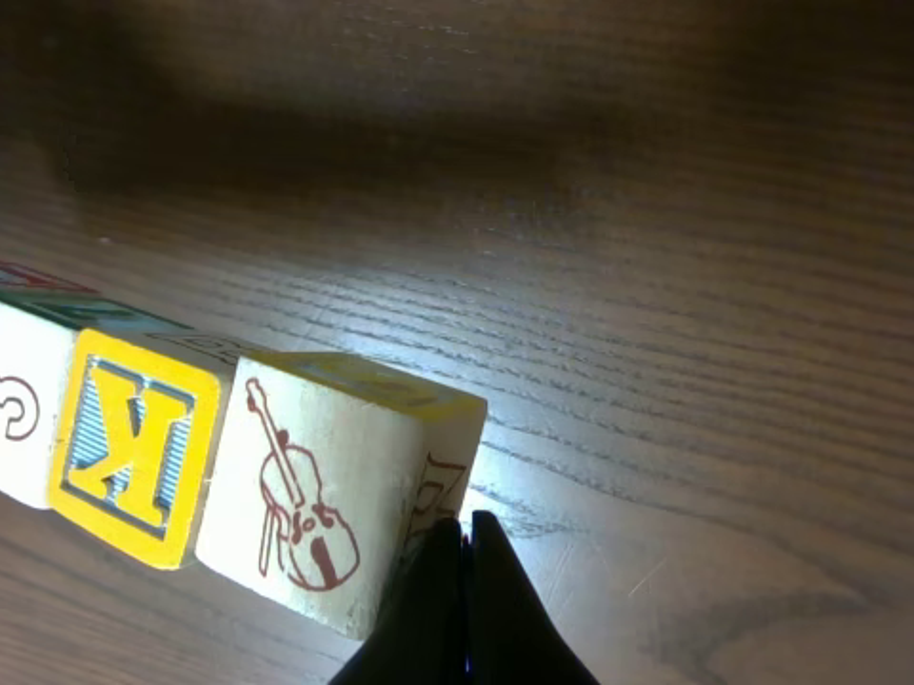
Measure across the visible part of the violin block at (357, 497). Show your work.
True size ≈ 3.4 cm
Edges: (217, 456), (434, 521)
Size in the image = √((434 − 217)² + (521 − 456)²) = 227 px
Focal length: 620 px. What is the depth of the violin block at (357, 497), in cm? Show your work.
Distance = focal length × true size / size in the image = 620 × 3.4 / 227 = 9.3 cm
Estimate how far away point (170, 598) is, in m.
0.229
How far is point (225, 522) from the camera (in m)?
0.092
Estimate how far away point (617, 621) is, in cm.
19.3
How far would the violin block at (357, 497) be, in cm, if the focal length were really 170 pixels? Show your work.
Distance = focal length × true size / size in the image = 170 × 3.4 / 227 = 2.5 cm
